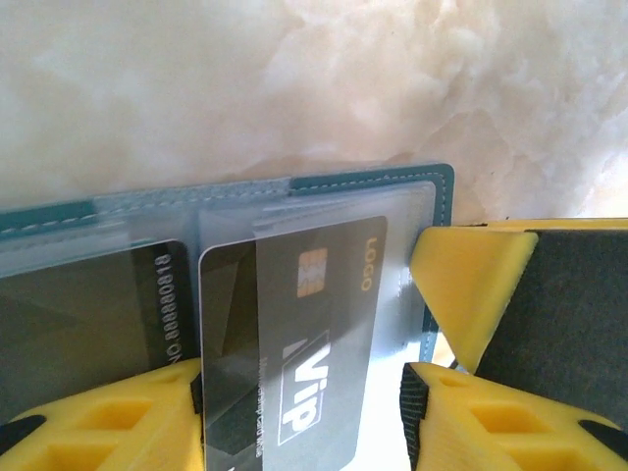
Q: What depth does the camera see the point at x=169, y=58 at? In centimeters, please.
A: 7 cm.
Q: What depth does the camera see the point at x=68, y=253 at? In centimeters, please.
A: 7 cm.
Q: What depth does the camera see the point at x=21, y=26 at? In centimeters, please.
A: 6 cm.
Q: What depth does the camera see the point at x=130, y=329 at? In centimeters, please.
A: 8 cm.
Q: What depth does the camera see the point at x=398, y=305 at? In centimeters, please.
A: 13 cm.
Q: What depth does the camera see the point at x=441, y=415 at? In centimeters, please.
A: 7 cm.
